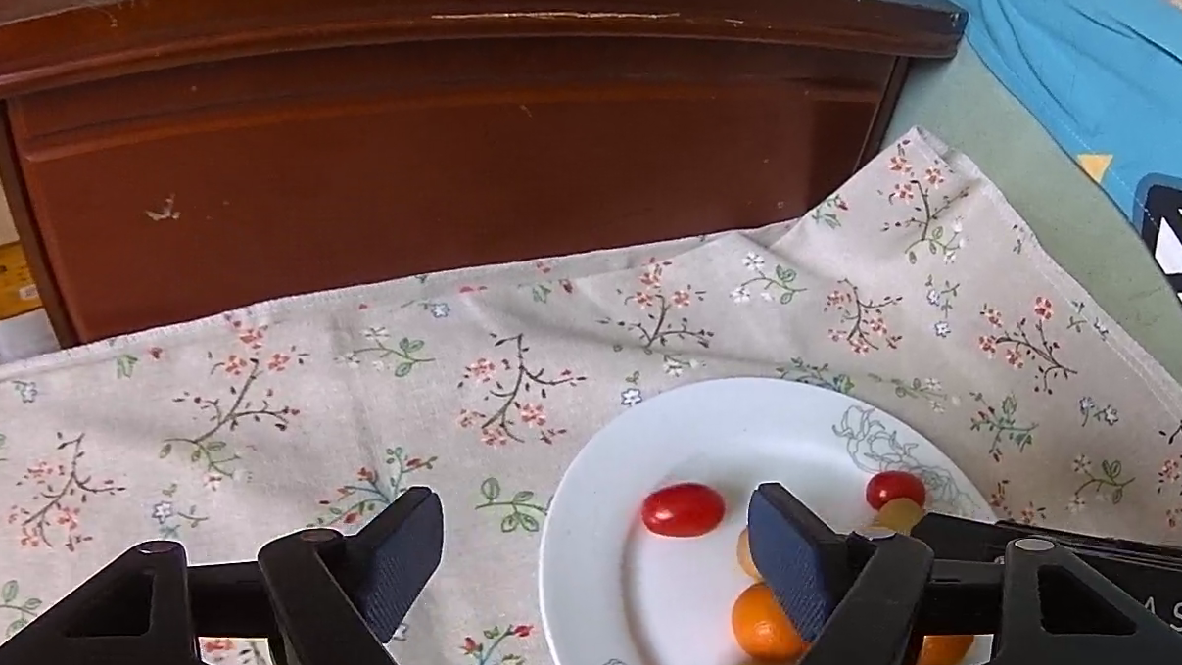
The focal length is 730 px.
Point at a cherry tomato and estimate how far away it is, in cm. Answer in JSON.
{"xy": [684, 507], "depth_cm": 27.0}
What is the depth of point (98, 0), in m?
0.19
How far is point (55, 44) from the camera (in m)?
0.19
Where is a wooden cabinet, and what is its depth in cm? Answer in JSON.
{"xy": [442, 118], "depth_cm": 29.1}
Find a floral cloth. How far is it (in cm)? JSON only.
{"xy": [256, 412], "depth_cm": 28.3}
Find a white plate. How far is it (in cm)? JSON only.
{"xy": [598, 589], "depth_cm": 24.4}
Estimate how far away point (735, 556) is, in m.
0.27
